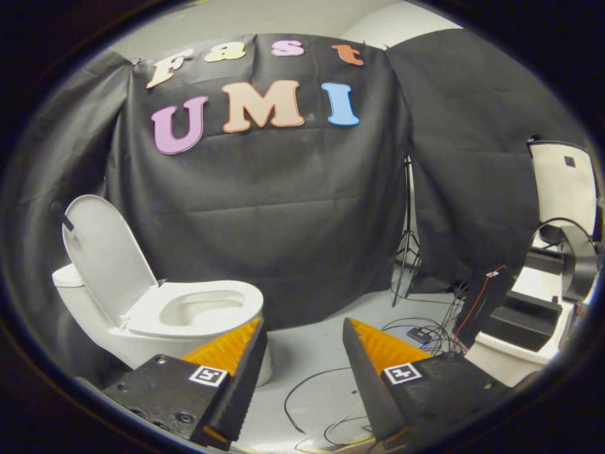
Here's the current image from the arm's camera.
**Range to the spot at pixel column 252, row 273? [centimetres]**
Close to 80.2cm.

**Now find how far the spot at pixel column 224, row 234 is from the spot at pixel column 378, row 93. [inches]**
roughly 42.0in

